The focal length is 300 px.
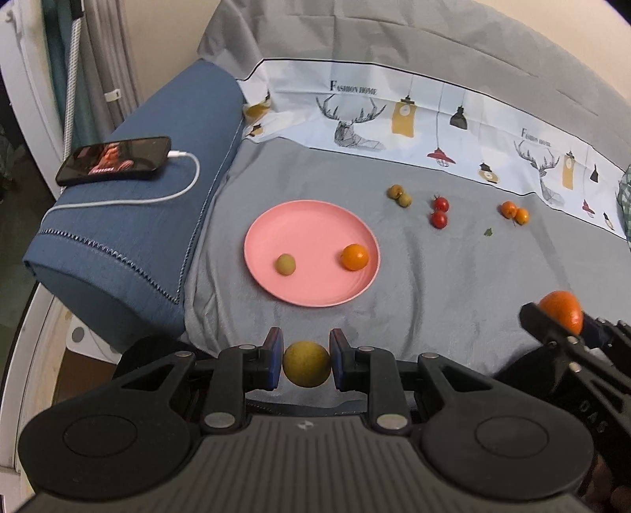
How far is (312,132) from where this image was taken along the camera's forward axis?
66.3 centimetres

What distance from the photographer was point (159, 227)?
310 mm

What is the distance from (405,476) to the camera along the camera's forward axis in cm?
4.2

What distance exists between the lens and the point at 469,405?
0.199 feet

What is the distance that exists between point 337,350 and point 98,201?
31.3 centimetres

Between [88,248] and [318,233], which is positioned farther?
[318,233]

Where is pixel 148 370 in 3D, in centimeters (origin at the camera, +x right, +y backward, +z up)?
(-5.1, -8.0, -3.4)

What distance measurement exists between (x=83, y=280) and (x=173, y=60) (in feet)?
3.073

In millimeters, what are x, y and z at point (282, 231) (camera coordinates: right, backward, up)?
(-40, -464, 52)

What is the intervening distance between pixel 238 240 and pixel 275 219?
0.242 feet

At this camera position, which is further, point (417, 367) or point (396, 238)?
point (396, 238)

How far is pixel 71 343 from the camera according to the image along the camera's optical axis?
0.718 meters

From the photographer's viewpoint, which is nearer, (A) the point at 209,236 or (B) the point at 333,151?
(A) the point at 209,236

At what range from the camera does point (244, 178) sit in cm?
52.2

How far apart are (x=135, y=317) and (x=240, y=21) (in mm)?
685

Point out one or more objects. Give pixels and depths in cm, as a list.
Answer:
- yellow-green fruit [307,370]: 12.6 cm
- pink plate [299,221]: 47.9 cm

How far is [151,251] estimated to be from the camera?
293mm

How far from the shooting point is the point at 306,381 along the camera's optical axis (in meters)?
0.127
